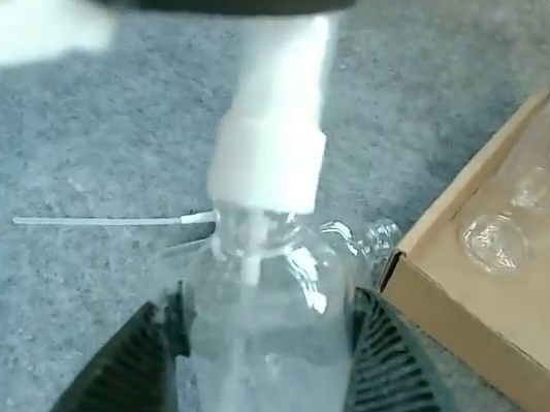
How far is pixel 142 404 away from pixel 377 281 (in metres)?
0.160

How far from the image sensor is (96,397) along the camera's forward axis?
82mm

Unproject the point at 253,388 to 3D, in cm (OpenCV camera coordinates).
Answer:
(-0.6, 4.7, 11.9)

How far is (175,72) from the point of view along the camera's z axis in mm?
317

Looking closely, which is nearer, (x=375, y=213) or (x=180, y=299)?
(x=180, y=299)

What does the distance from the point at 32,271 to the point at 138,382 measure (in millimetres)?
168

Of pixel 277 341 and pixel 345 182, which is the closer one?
pixel 277 341

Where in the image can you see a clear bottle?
(263, 373)

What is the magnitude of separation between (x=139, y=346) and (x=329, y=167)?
193 mm

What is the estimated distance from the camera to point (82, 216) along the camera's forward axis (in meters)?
0.249

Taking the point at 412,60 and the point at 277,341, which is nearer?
the point at 277,341

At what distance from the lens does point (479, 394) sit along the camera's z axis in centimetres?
20.0

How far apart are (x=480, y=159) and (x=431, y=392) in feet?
0.554

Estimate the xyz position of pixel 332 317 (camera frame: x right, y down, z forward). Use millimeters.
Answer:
(14, 27, 112)

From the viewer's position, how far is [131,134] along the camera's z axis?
284 mm

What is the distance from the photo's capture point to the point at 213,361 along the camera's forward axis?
11.6 centimetres

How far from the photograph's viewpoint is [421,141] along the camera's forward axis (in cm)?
28.6

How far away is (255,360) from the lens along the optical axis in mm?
116
